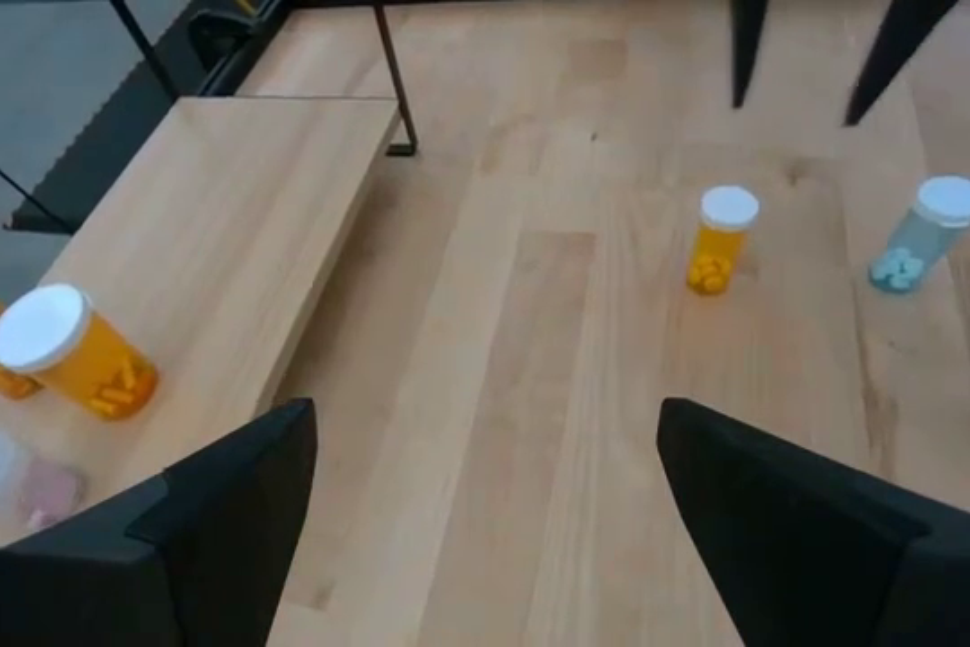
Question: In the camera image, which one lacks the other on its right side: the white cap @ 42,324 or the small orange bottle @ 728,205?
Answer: the small orange bottle

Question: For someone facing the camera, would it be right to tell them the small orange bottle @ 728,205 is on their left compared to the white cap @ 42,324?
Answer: yes

